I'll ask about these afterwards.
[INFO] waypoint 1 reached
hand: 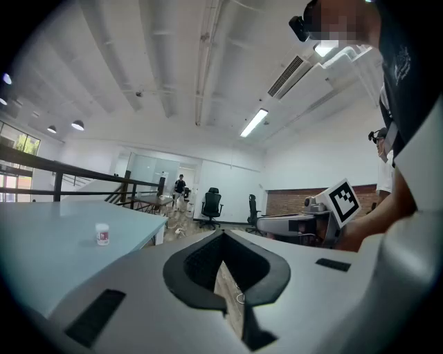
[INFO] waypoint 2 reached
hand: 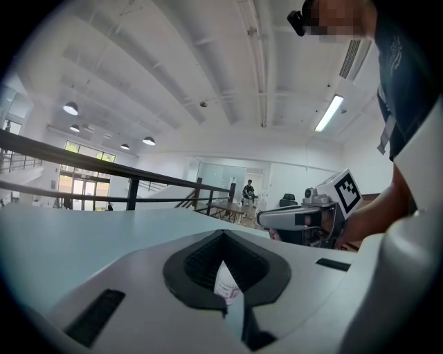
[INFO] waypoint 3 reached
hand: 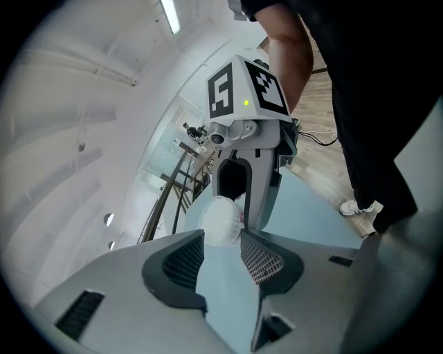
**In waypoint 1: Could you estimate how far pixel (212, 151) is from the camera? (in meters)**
3.83

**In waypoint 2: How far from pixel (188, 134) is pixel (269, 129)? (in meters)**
3.49

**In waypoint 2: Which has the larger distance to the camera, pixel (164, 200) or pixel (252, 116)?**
pixel (252, 116)

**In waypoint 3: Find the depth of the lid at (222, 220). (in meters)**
0.12

